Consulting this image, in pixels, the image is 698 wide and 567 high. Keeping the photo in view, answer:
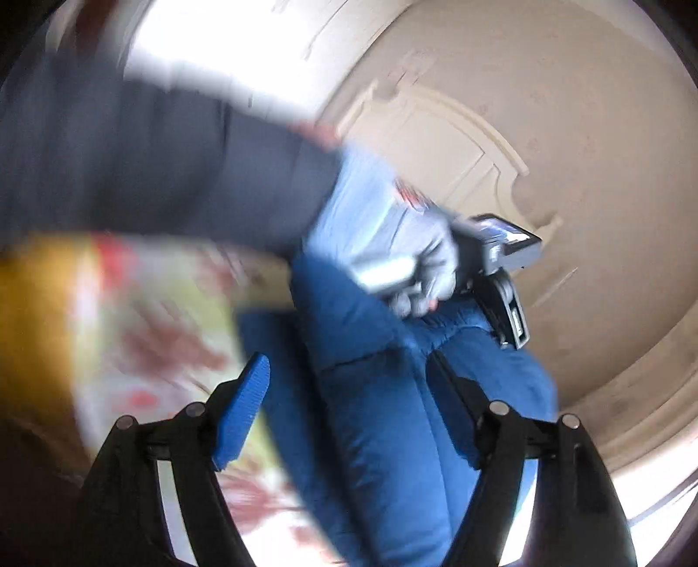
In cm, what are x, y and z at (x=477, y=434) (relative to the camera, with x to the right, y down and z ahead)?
(3.9, 4.4, 6.6)

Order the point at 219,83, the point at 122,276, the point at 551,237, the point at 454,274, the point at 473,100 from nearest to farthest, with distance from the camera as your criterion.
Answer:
the point at 122,276
the point at 454,274
the point at 551,237
the point at 473,100
the point at 219,83

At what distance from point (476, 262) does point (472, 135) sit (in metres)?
1.30

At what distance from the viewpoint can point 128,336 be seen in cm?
14.7

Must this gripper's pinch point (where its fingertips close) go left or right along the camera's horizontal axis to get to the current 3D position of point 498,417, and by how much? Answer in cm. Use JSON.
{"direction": "right", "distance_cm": 4.5}

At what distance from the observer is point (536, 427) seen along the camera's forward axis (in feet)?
0.21

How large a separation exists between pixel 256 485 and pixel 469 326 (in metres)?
0.23

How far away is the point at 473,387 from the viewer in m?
0.09

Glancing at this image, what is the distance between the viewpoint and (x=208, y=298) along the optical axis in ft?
0.74

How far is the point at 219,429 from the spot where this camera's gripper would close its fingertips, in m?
0.08

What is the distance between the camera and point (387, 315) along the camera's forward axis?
17.5 centimetres

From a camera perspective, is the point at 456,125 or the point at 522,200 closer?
the point at 522,200

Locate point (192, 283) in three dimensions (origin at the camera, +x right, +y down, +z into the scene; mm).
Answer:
(-144, -3, 221)

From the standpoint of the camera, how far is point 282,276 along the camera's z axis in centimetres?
30.8

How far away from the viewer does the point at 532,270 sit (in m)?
1.01

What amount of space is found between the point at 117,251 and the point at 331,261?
0.646 feet

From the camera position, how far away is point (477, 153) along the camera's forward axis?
1128 mm

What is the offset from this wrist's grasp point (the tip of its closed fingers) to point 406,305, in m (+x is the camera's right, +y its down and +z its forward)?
(0.052, -0.021, 0.110)

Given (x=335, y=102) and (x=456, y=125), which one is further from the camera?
(x=335, y=102)

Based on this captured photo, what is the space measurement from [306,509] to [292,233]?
20.1 cm

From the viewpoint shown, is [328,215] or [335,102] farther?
[335,102]

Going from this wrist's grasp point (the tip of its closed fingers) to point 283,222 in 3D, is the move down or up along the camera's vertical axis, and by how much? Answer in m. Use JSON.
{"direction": "up", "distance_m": 0.079}

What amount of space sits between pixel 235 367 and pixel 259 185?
0.470ft

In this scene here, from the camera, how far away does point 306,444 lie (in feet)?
0.55

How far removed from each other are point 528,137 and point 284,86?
176.7 cm

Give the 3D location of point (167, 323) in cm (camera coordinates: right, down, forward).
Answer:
(-14.6, 2.9, 18.1)

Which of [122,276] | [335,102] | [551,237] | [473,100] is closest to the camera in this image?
[122,276]
